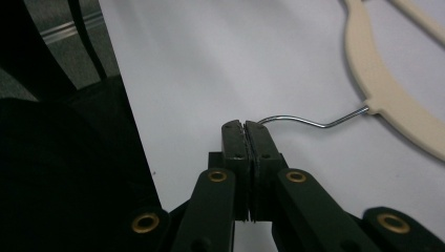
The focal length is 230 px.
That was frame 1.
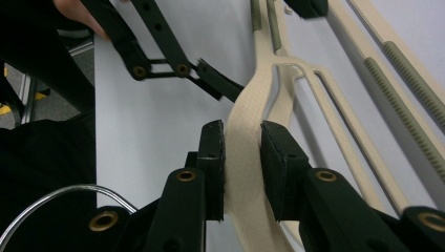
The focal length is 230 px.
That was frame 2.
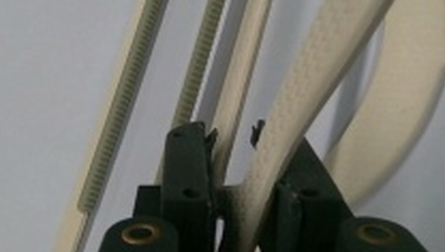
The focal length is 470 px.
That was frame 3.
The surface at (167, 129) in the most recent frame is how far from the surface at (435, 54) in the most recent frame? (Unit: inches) 3.7 inches
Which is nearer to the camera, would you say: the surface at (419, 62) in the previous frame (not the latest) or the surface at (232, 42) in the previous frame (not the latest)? the surface at (419, 62) in the previous frame (not the latest)
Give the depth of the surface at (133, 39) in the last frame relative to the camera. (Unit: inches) 7.8 inches
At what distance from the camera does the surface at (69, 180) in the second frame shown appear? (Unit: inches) 9.4 inches
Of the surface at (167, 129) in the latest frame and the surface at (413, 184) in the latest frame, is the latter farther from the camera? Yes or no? no
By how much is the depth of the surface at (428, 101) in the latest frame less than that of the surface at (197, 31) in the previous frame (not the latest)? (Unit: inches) 3.0 inches
